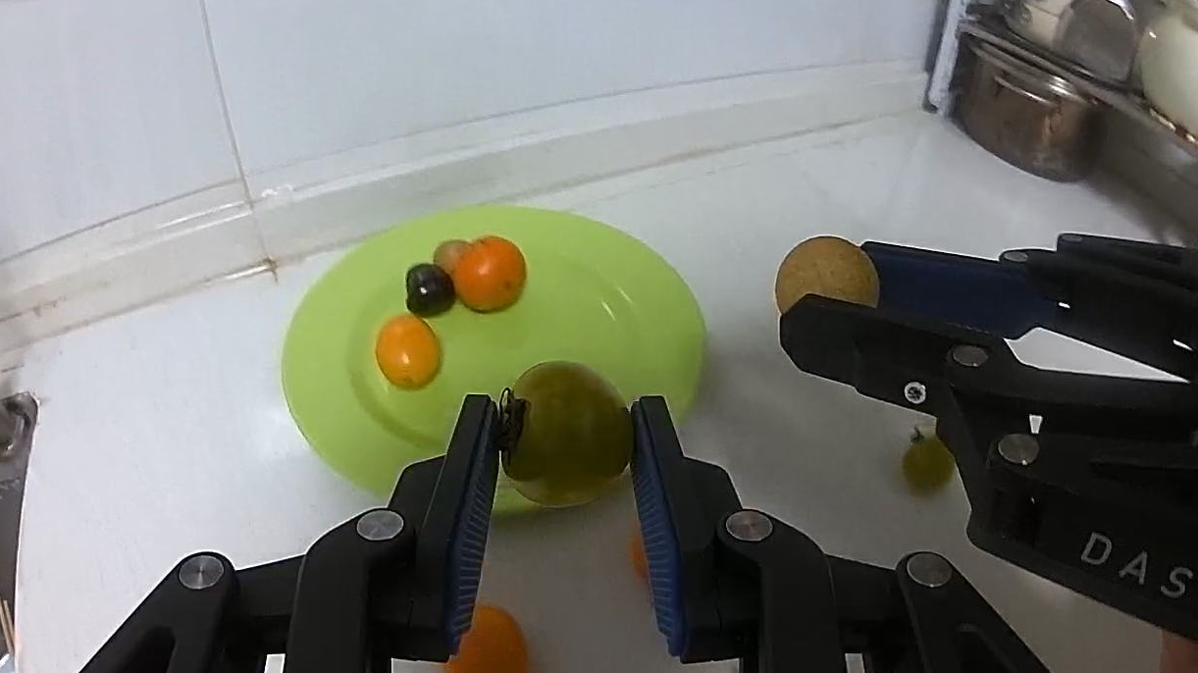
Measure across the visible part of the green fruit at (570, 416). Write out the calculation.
True span ≈ 2.9 cm
Endpoints: (562, 505), (576, 364)
Span in the image = √((576 - 562)² + (505 - 364)²) = 142 px
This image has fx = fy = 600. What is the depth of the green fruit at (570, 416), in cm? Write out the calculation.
Distance from the camera = focal length × true span / span in the image = 600 × 2.9 / 142 = 12.3 cm
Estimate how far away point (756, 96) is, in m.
0.502
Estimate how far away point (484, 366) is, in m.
0.304
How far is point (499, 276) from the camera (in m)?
0.319
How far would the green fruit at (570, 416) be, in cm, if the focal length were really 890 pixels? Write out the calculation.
Distance from the camera = focal length × true span / span in the image = 890 × 2.9 / 142 = 18.2 cm
